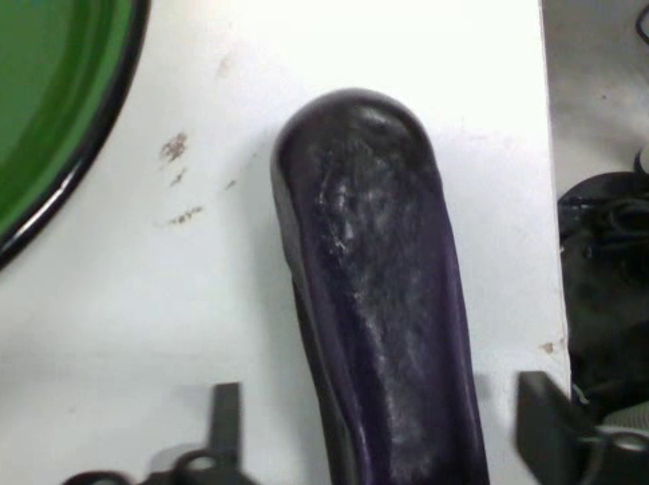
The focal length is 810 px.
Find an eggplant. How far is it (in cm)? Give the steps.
Position in the image: (356, 179)
Edge pixels: (301, 335), (463, 302)
Apparent size = sqrt((463 - 301)**2 + (335 - 302)**2) = 165 px
True size ~ 4.1 cm
Depth = focal length * true size / apparent size = 810 * 4.1 / 165 = 20.1 cm
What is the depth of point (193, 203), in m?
0.225
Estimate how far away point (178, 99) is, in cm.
23.1
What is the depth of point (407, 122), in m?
0.200
